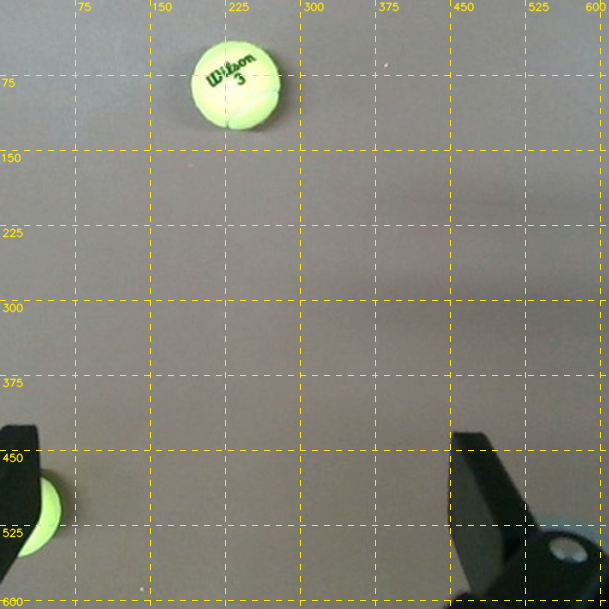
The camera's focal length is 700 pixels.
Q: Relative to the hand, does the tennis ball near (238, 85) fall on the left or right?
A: Left.
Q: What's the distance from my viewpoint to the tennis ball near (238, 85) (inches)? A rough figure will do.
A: Roughly 21 inches.
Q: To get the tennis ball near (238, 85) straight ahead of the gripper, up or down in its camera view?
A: Up.
